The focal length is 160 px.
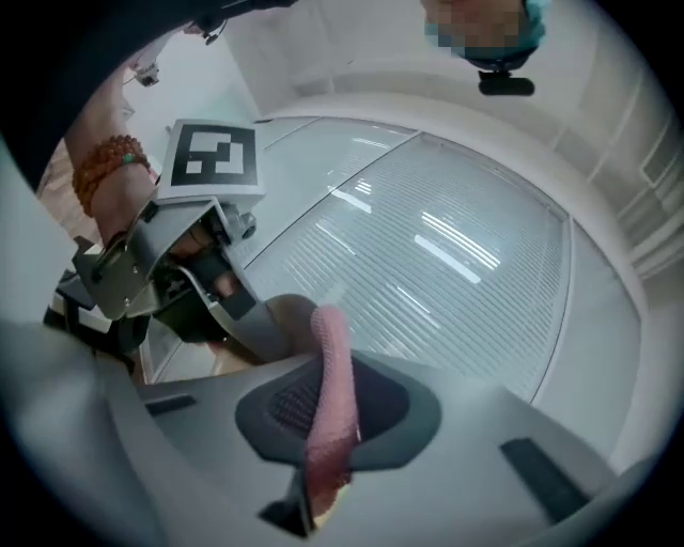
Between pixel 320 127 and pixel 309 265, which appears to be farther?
pixel 320 127

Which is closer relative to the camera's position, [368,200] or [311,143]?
[368,200]

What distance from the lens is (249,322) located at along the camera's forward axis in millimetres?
92

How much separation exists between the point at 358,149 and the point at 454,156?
549mm

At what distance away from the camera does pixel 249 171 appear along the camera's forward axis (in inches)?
3.22

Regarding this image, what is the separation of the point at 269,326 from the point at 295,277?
0.453 meters

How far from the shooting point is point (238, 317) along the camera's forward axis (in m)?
0.087

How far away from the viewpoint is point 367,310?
451mm

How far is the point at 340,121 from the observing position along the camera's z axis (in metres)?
1.124

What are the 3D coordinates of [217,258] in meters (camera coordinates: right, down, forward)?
(-0.075, -0.007, 0.082)

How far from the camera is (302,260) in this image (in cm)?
56.3

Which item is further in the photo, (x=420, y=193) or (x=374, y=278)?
(x=420, y=193)

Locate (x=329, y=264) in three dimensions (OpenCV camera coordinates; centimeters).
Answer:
(-4.3, -2.1, 53.5)

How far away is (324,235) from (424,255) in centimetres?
35.7

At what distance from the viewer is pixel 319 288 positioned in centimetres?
50.7

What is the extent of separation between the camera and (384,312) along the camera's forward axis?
438mm

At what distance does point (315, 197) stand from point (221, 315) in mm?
707
